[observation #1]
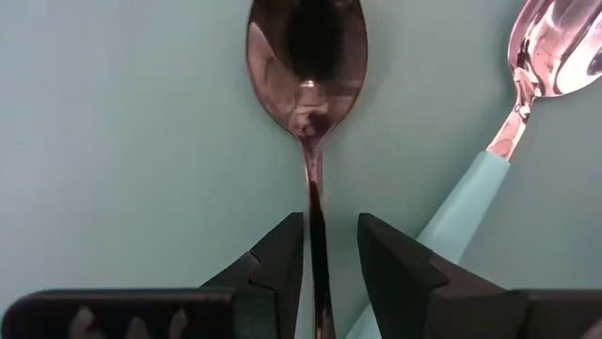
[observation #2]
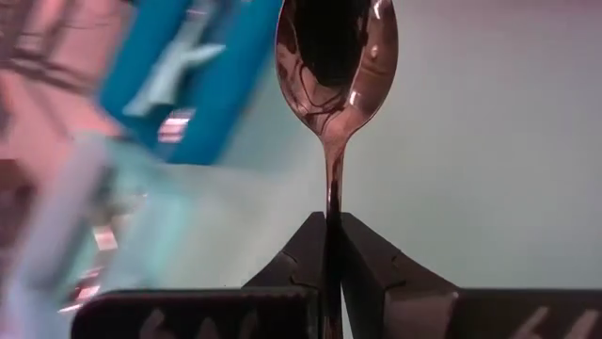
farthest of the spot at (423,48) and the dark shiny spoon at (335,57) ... spot at (423,48)
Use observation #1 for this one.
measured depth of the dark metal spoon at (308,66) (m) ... 0.095
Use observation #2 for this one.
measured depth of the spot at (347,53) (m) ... 0.087
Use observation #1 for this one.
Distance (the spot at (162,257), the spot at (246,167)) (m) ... 0.043
